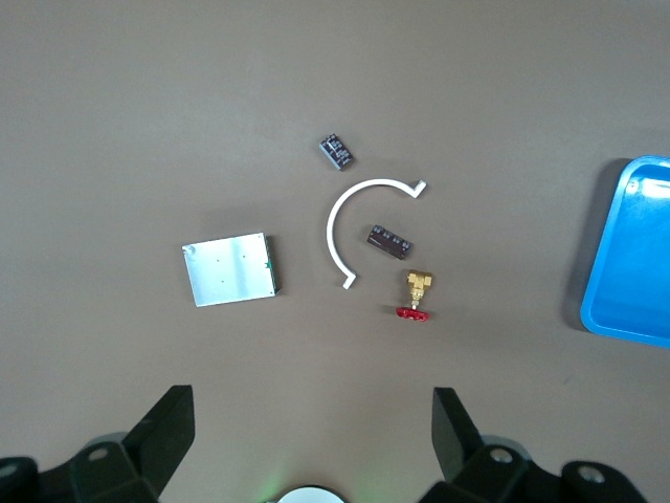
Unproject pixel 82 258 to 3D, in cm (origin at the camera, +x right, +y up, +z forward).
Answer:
(-42.9, -0.4, 67.4)

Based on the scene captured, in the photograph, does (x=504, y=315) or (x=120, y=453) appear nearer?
(x=120, y=453)

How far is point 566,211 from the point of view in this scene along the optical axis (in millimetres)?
606

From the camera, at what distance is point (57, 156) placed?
650 millimetres

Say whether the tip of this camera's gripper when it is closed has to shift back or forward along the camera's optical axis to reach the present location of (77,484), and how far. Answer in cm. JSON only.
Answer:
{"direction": "back", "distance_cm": 7.1}

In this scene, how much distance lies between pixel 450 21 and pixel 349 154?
236 mm

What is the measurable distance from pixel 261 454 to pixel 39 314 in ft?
1.49

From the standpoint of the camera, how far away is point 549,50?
57.2 cm

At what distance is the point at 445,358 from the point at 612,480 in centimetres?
58.5

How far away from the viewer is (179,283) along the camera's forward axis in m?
0.67

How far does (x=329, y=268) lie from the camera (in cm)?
64.7

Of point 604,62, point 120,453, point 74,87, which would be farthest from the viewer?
point 74,87

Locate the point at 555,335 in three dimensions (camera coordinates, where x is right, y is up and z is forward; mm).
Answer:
(343, -126, 637)

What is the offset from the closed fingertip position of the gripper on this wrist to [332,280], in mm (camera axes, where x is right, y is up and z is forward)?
(1, 24, 485)

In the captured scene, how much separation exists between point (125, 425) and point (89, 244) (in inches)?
12.93

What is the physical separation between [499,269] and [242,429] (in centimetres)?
50.9

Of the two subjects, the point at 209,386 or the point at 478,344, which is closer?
the point at 478,344

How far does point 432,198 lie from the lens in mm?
618

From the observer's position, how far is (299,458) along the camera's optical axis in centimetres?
70.5

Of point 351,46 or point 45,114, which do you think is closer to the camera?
point 351,46

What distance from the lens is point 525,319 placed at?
2.089ft

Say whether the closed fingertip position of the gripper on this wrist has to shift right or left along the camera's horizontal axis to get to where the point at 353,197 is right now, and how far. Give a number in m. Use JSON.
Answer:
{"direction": "right", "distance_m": 0.033}

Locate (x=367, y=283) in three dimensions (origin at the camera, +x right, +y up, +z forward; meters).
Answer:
(0.047, -0.044, 0.647)

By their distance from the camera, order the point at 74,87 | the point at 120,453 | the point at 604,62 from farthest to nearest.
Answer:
the point at 74,87
the point at 604,62
the point at 120,453

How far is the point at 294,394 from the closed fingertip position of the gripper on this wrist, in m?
0.55

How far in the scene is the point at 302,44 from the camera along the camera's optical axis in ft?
1.95

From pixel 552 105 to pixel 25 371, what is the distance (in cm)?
97.4
